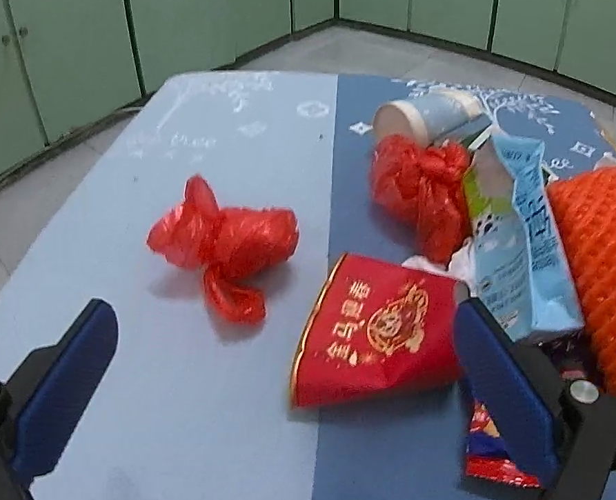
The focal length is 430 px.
As seen in the photo, which lies farther from the camera: the spot at (49, 452) or the spot at (512, 96)?

the spot at (512, 96)

What's the range from the camera to the spot at (265, 13)?

176.2 cm

Please compute the straight-line distance between the spot at (49, 452) and the spot at (414, 63).

209.8 cm

Could you work out the distance between the spot at (236, 355) and the spot at (265, 13)?

193.1 cm

Between the spot at (242, 68) and the spot at (192, 223), which is nearer the lens?

the spot at (192, 223)

Distance from camera: which is greater, the spot at (414, 63) or the spot at (236, 355)?

the spot at (414, 63)

